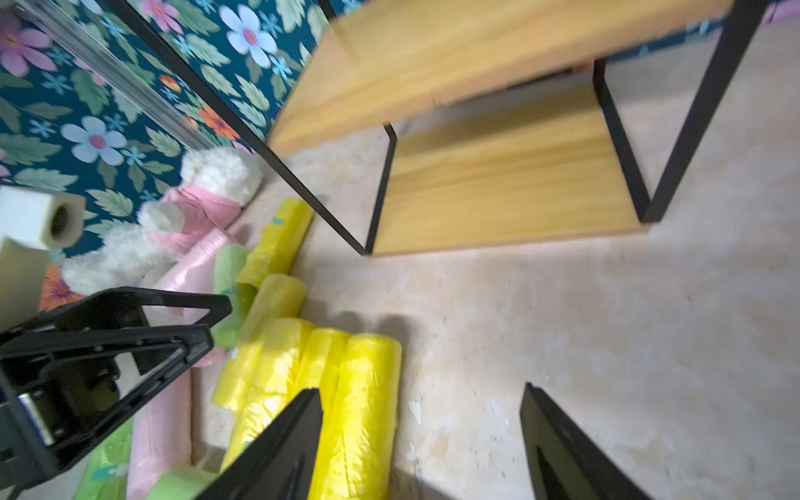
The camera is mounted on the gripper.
Right now, the green roll located at (231, 257) is 39.9cm from the gripper tips.
Measured left/right from the fingertips, the yellow roll located at (271, 259) sits 19.3cm to the left.
Measured along the approach axis, the fingertips are short of the yellow roll located at (271, 259) by 26.2cm.
